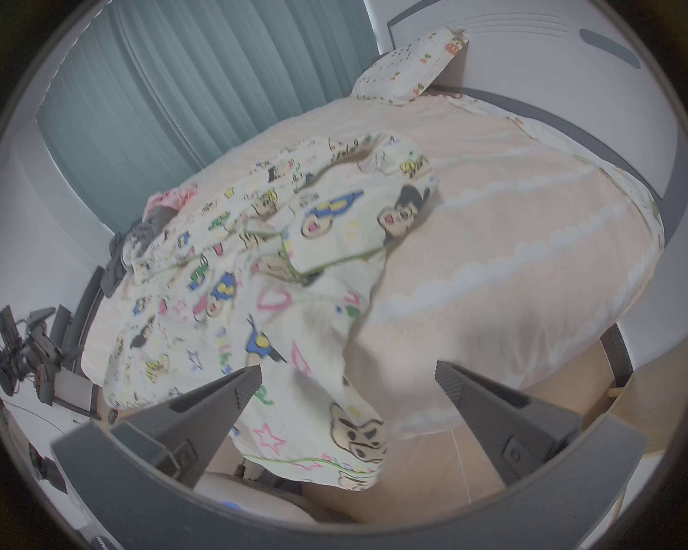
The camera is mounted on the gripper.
(1) Measure pixel column 238, row 252 to pixel column 413, row 143, straight line. Use centimetres.
Solution: 22.6 centimetres
(2) Tell me the distance from the camera to pixel column 454, row 420. Use centimetres.
Solution: 7.5 centimetres
(3) in the picture how much farther away pixel column 275, row 120 is than pixel column 491, row 148
Use centimetres.
Solution: 89.7 centimetres
